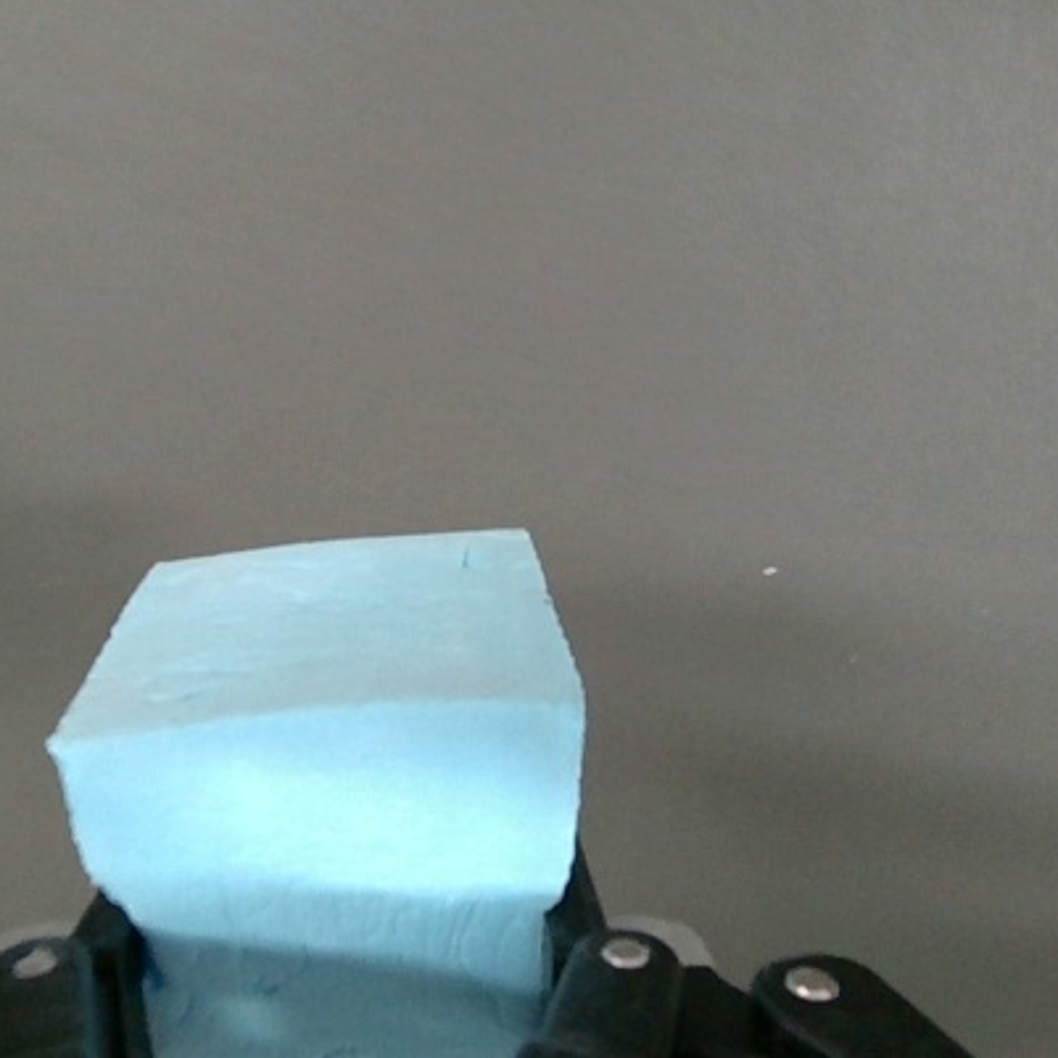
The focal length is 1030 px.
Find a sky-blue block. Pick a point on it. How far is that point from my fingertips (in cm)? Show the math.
Where the fingertips would meet: at (360, 912), depth ≈ 16.4 cm
Sky-blue block: at (315, 745), depth ≈ 11.0 cm
Ahead = object depth − fingertip depth = 11.0 − 16.4 = -5.4 cm
Right of the fingertips ≈ -0.1 cm
Down from the fingertips ≈ -3.9 cm
Distance = √(ahead² + right² + down²) = √((-5.4)² + (-0.1)² + (-3.9)²) = 6.7 cm
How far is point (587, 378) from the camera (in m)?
0.369
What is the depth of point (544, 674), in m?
0.114
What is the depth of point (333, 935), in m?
0.119
